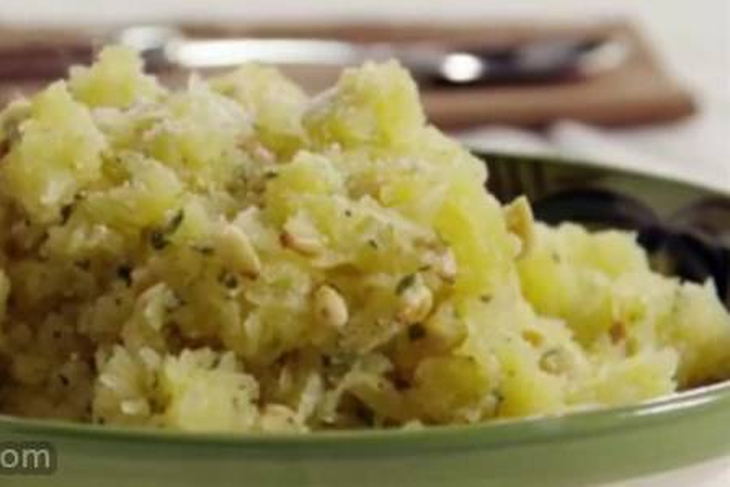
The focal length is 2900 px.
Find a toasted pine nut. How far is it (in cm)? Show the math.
Pixel: (520, 223)
Endpoints: (516, 200), (525, 254)
Size in pixels = √((525 − 516)² + (254 − 200)²) = 55 px
Real size ≈ 1.1 cm
Depth = focal length × real size / size in pixels = 2900 × 1.1 / 55 = 58.0 cm
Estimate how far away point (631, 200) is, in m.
0.686
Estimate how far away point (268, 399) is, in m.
0.544
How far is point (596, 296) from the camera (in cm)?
60.7
